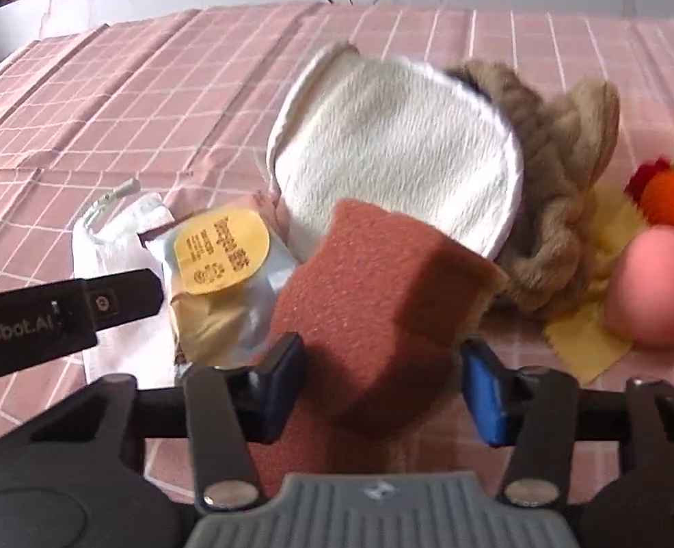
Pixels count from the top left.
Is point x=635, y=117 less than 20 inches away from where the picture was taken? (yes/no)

yes

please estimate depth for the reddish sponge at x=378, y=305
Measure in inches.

5.2 inches

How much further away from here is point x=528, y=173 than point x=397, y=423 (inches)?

3.1 inches

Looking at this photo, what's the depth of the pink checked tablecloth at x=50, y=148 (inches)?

16.5 inches

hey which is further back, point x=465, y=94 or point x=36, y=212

point x=36, y=212

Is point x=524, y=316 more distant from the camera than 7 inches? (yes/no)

yes

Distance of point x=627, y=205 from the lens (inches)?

8.7 inches

